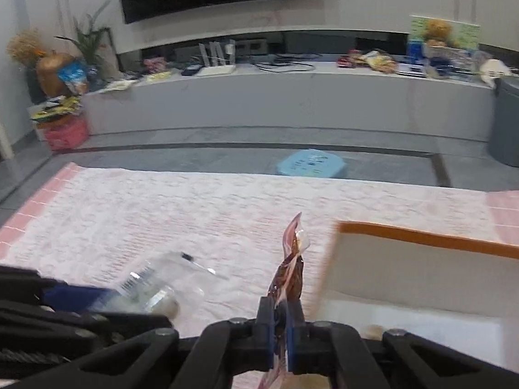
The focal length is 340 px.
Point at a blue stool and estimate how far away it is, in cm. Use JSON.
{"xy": [312, 162], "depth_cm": 115.8}
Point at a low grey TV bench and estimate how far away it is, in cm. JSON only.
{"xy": [287, 101], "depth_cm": 166.0}
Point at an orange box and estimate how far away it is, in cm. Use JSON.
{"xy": [429, 240], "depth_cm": 31.0}
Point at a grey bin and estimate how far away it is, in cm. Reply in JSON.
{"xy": [516, 121], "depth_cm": 122.9}
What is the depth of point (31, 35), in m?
1.75
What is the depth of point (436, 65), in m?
1.42
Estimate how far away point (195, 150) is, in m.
1.68
